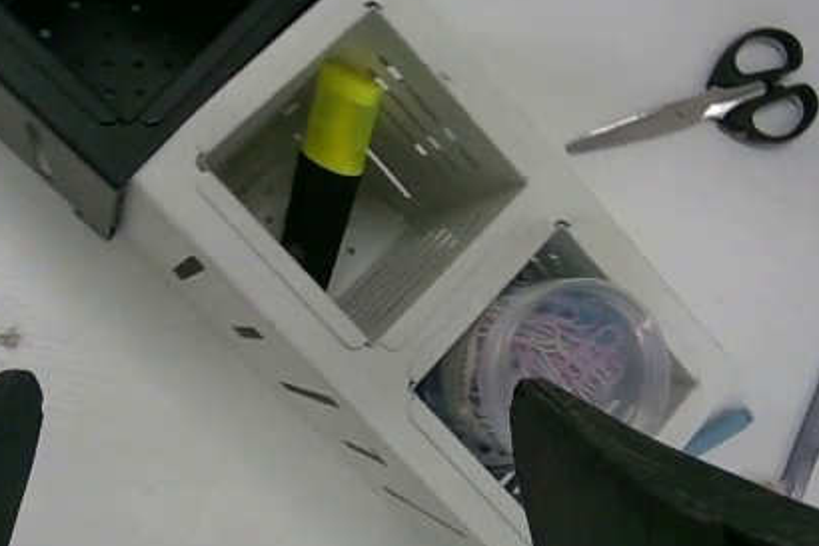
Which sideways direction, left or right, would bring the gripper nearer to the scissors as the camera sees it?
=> right
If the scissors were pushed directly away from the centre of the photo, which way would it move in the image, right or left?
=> right
